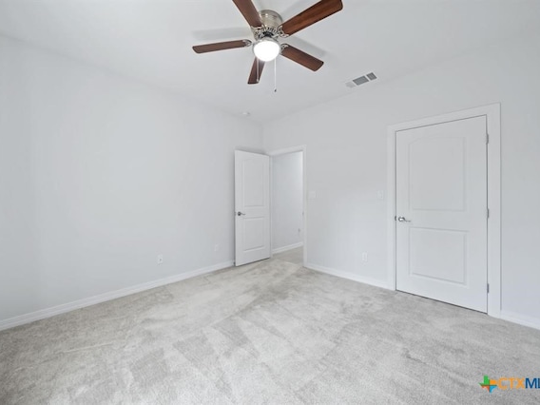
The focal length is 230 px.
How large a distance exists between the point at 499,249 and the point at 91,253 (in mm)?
4328

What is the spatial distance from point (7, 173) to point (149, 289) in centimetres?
191

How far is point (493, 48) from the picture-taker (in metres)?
2.35

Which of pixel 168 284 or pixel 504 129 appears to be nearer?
pixel 504 129

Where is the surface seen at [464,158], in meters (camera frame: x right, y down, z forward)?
(2.08, -0.47, 2.54)

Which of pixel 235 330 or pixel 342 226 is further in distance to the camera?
pixel 342 226

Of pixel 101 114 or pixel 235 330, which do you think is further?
pixel 101 114

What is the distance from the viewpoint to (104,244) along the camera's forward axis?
8.71 feet

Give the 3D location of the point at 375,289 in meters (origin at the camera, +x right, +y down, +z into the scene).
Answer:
(1.35, 1.13, 3.01)

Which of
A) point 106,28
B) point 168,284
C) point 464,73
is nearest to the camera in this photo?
point 106,28

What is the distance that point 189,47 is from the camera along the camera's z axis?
7.41 feet

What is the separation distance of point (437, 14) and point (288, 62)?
1319 millimetres

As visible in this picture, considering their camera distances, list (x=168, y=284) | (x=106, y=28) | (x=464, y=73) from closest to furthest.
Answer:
(x=106, y=28) < (x=464, y=73) < (x=168, y=284)

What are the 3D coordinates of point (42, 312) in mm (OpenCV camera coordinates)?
(-2312, 1115, 2230)

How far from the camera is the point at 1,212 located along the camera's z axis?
6.70 ft

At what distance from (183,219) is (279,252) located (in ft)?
7.85

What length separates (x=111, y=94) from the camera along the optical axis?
8.89 ft

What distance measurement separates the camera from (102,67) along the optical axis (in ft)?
8.55

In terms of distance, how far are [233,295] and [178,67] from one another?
277 centimetres

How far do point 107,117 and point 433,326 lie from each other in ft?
13.5

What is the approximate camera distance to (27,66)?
2.17m

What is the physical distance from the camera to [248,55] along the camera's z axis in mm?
2394

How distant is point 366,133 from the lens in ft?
10.6
